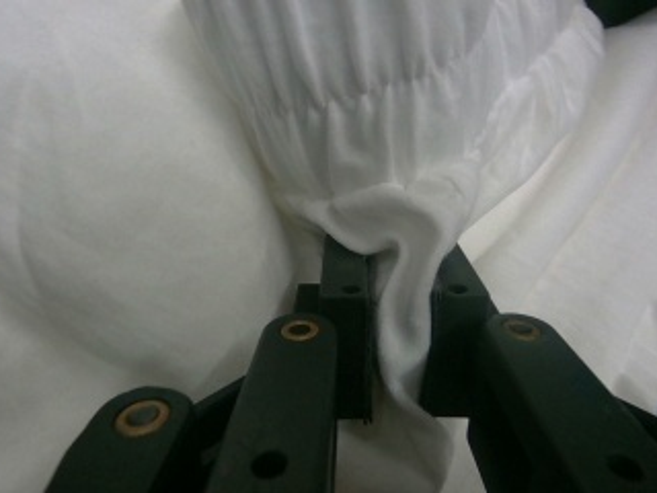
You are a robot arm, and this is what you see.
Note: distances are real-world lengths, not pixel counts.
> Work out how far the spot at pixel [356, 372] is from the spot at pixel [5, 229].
Just about 78 millimetres.
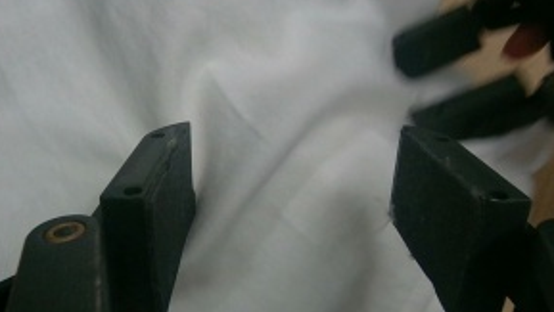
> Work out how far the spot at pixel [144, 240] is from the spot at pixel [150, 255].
Just about 3 millimetres.
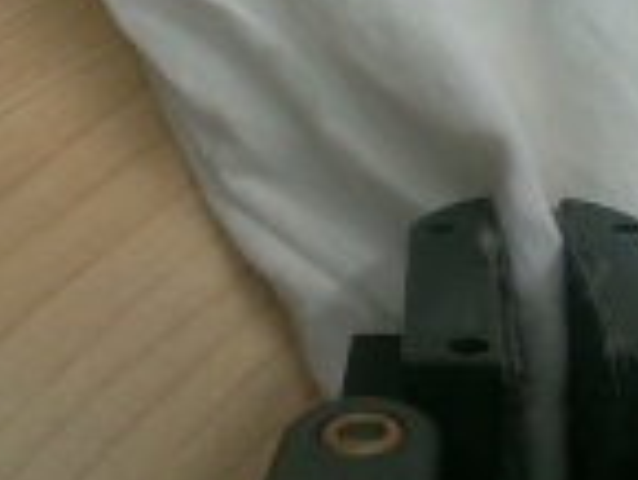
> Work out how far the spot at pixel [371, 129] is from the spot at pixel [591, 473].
Just about 46 millimetres.
